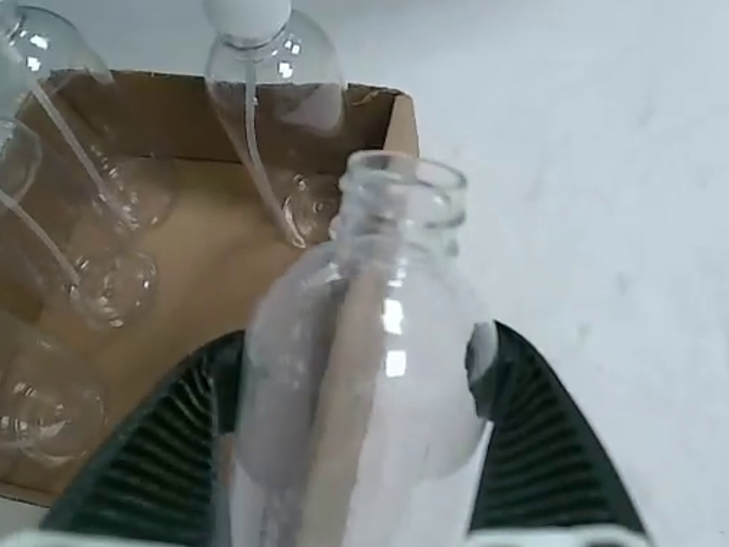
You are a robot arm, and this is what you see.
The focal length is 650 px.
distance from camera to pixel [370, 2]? The depth is 393 mm.
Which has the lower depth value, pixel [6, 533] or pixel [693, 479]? Going with pixel [693, 479].
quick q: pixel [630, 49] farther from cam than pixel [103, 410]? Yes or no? yes
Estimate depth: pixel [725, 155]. Around 288 mm.
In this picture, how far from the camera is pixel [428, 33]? Estimated at 368 mm.
